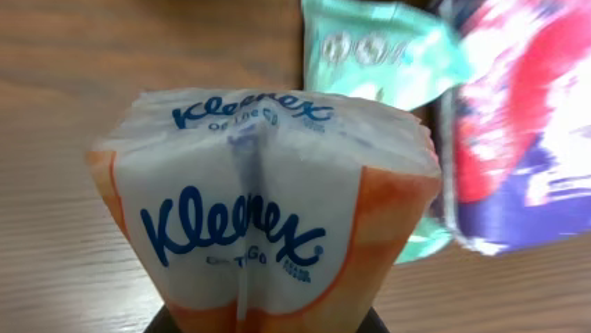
Operator: What's the range from the camera to the spot at (187, 307) (centimeters)?
Robot: 6.4 cm.
Operator: Estimate the distance from the camera to the spot at (439, 287). Give it in centimeters.
Robot: 27.5 cm.
Operator: What's the camera's distance to the spot at (486, 268) (centimeters)?
Robot: 28.1 cm.
Operator: The spot at (68, 71) — depth (centimeters)?
Robot: 18.2 cm.
Operator: How do the spot at (193, 308) and the spot at (527, 276) compare, which is closer to the camera?
Robot: The spot at (193, 308).
